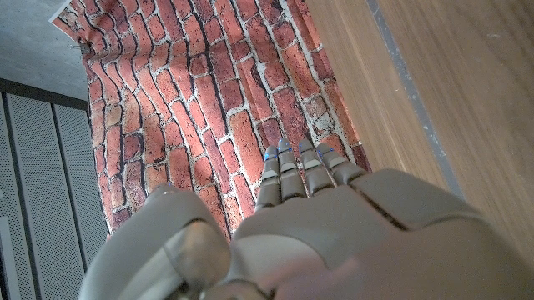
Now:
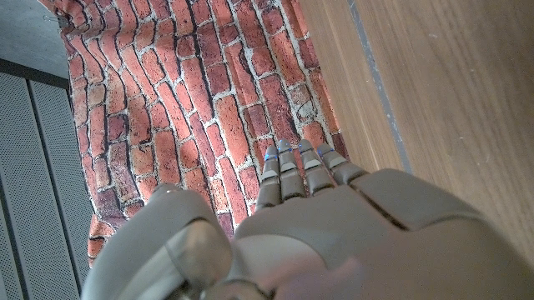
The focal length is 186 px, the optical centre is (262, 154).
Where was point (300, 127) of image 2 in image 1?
[318, 141]
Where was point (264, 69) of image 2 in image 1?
[278, 83]
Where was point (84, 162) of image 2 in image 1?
[101, 181]
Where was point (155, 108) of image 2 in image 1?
[169, 126]
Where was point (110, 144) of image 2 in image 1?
[125, 163]
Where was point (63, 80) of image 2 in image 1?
[84, 102]
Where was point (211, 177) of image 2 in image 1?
[225, 195]
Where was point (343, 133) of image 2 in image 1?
[364, 145]
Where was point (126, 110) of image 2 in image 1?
[141, 129]
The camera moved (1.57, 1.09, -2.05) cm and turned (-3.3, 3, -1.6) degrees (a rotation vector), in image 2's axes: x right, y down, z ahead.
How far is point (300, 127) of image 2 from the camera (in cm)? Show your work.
Same point in image 1: (318, 141)
Lens distortion: small
Without the rotation = (318, 141) rotated by (3.3, -3, 1.6) degrees = (308, 132)
Parallax in x = 308 − 300 = 8 px, too small to triangulate
Depth ≈ 50.5 cm
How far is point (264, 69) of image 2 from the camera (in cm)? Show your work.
Same point in image 1: (278, 83)
Lens distortion: small, but non-square pixels can throw off triangulation
Depth ≈ 53.2 cm
